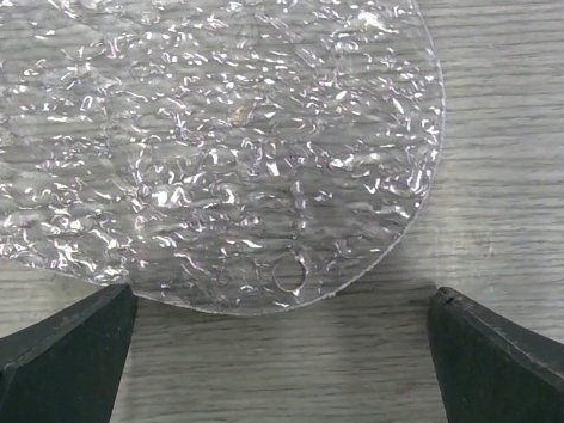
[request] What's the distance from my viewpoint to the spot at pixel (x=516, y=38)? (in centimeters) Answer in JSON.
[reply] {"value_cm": 15.2}
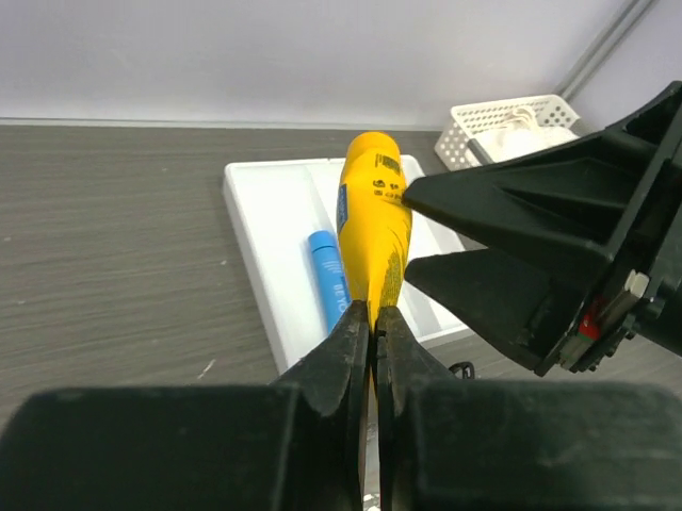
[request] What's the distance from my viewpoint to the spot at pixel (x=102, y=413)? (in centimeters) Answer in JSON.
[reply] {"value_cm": 3.4}
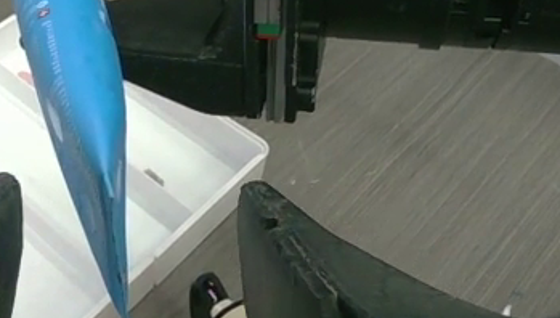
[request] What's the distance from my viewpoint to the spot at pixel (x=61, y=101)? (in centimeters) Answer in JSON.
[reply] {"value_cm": 16.6}
